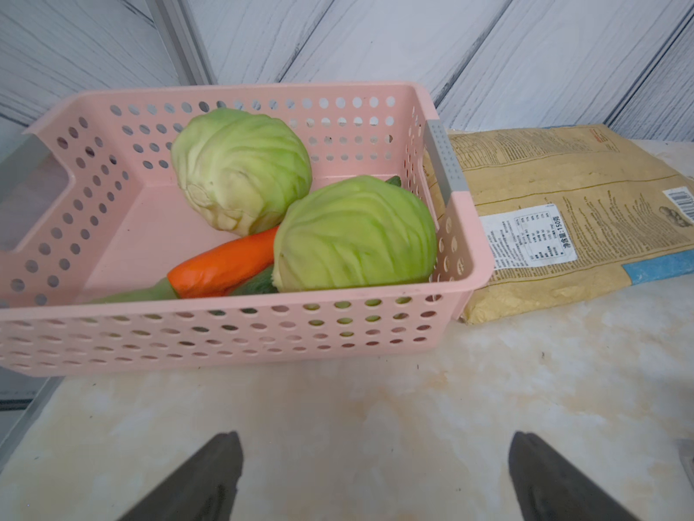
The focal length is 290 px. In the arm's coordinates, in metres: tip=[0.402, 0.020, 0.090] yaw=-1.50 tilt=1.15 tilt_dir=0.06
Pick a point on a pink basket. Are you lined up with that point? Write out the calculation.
Pink basket: at (211, 336)
Going straight down, the gripper lands at: (362, 468)
Offset right in the image ≈ -0.076 m
Offset up in the image ≈ 0.047 m
Image right, in the arm's axes = (cos(yaw), sin(yaw)) = (cos(-1.50), sin(-1.50)) = (0.071, -0.997)
Image up, in the arm's axes = (-sin(yaw), cos(yaw)) = (0.997, 0.071)
Move = offset right * image right + offset up * image up = -0.076 * (0.071, -0.997) + 0.047 * (0.997, 0.071) = (0.041, 0.079) m
Target = tip + move = (0.402, 0.020) + (0.041, 0.079) = (0.443, 0.099) m
Distance to move = sqrt(0.041^2 + 0.079^2) = 0.089 m
Lined up (within 0.02 m)? 0.089 >= 0.02, so no
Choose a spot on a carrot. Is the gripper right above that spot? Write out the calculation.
Carrot: at (224, 265)
Going straight down, the gripper lands at: (362, 468)
Offset right in the image ≈ -0.090 m
Offset up in the image ≈ 0.102 m
Image right, in the arm's axes = (cos(yaw), sin(yaw)) = (cos(-1.50), sin(-1.50)) = (0.071, -0.997)
Image up, in the arm's axes = (-sin(yaw), cos(yaw)) = (0.997, 0.071)
Move = offset right * image right + offset up * image up = -0.090 * (0.071, -0.997) + 0.102 * (0.997, 0.071) = (0.095, 0.097) m
Target = tip + move = (0.402, 0.020) + (0.095, 0.097) = (0.497, 0.117) m
Distance to move = sqrt(0.095^2 + 0.097^2) = 0.136 m
Lined up (within 0.02 m)? 0.136 >= 0.02, so no
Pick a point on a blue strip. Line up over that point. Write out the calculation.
Blue strip: at (677, 263)
Going straight down, the gripper lands at: (362, 468)
Offset right in the image ≈ 0.234 m
Offset up in the image ≈ 0.118 m
Image right, in the arm's axes = (cos(yaw), sin(yaw)) = (cos(-1.50), sin(-1.50)) = (0.071, -0.997)
Image up, in the arm's axes = (-sin(yaw), cos(yaw)) = (0.997, 0.071)
Move = offset right * image right + offset up * image up = 0.234 * (0.071, -0.997) + 0.118 * (0.997, 0.071) = (0.134, -0.225) m
Target = tip + move = (0.402, 0.020) + (0.134, -0.225) = (0.536, -0.205) m
Distance to move = sqrt(0.134^2 + (-0.225)^2) = 0.262 m
Lined up before moving (within 0.02 m)? 0.262 >= 0.02, so no
